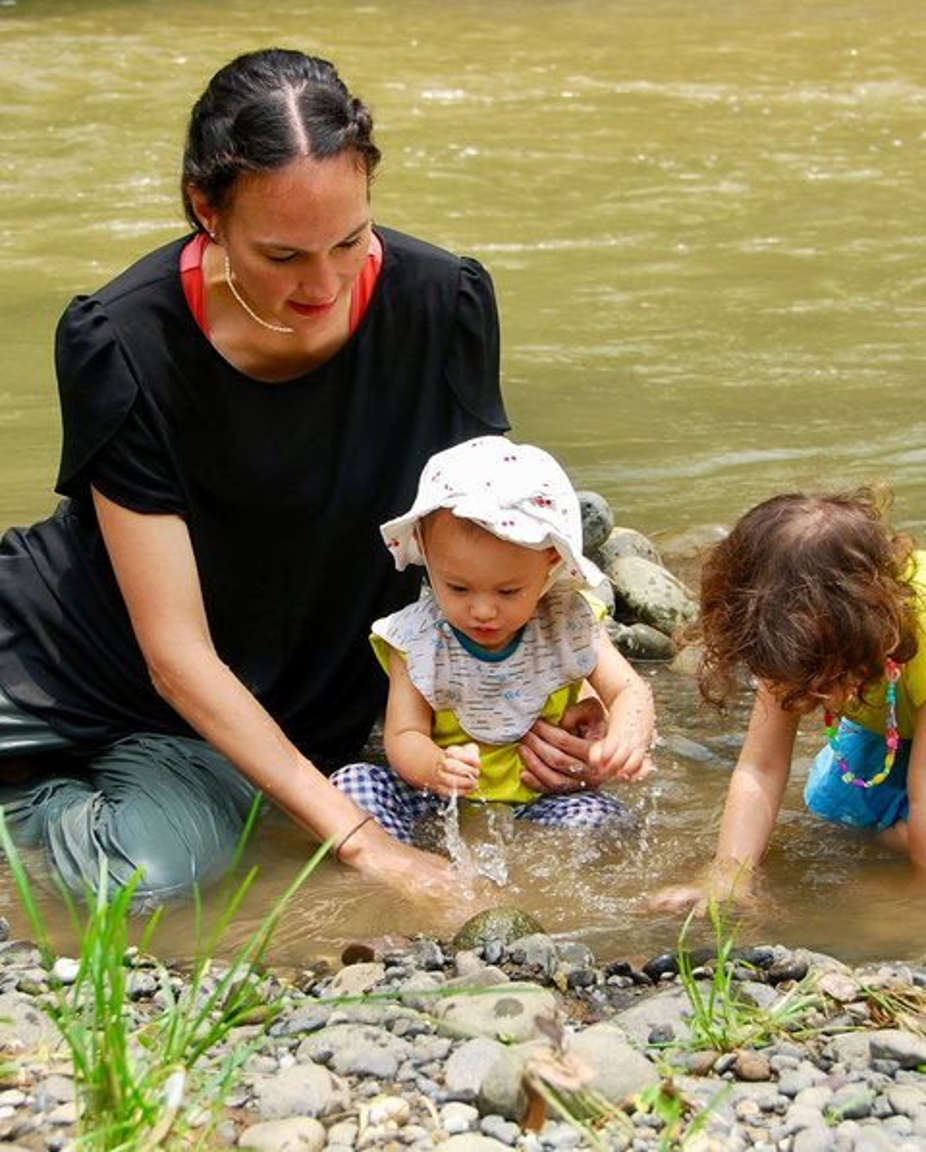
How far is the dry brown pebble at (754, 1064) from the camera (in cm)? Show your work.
Edge pixels: (732, 1068), (771, 1068)
Actual size ≈ 5.7 cm
Size in the image = 771 − 732 = 39 px
Focal length ≈ 2000 px
Depth = focal length × actual size / size in the image = 2000 × 5.7 / 39 = 292.3 cm
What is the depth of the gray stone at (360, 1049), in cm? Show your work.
Edge pixels: (299, 1046), (408, 1056)
Actual size ≈ 16.3 cm
Size in the image = √((408 − 299)² + (1056 − 1046)²) = 109 px
Depth = focal length × actual size / size in the image = 2000 × 16.3 / 109 = 299.1 cm
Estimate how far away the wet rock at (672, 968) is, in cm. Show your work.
Edge pixels: (645, 974), (713, 949)
Actual size ≈ 12.3 cm
Size in the image = √((713 − 645)² + (974 − 949)²) = 72 px
Depth = focal length × actual size / size in the image = 2000 × 12.3 / 72 = 341.7 cm
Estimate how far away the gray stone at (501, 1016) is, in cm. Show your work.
Edge pixels: (432, 1010), (555, 1010)
Actual size ≈ 18.7 cm
Size in the image = 555 − 432 = 123 px
Depth = focal length × actual size / size in the image = 2000 × 18.7 / 123 = 304.1 cm
